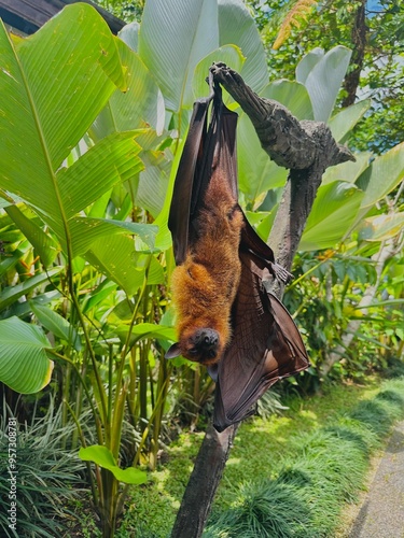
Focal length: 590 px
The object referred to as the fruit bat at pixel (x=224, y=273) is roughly 46.0 cm long.
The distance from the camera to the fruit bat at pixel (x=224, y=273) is 75.1 cm.
